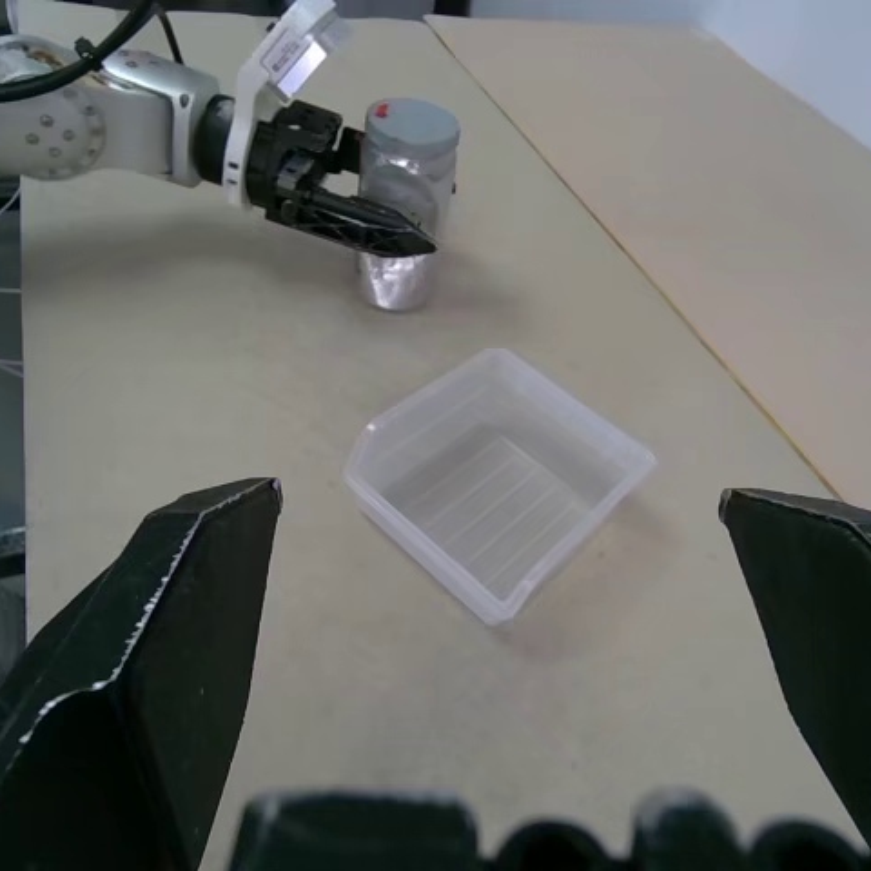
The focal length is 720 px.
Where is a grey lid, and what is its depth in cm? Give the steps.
Pixel: (405, 126)
Endpoints: (367, 119), (458, 137)
Size in pixels = sqrt((458 - 367)^2 + (137 - 119)^2) = 93 px
Real size: about 4.7 cm
Distance = focal length * real size / size in pixels = 720 * 4.7 / 93 = 36.4 cm
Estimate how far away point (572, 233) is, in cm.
51.9
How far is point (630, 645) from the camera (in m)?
0.304
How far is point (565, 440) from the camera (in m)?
0.365
